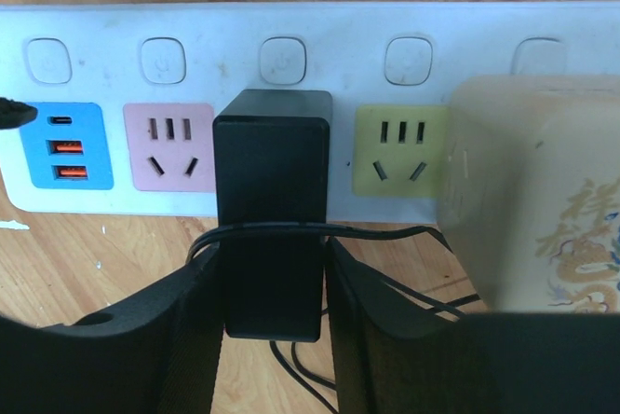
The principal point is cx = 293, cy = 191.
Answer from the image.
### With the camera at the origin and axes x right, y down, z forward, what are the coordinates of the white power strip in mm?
(-68, -45, 139)

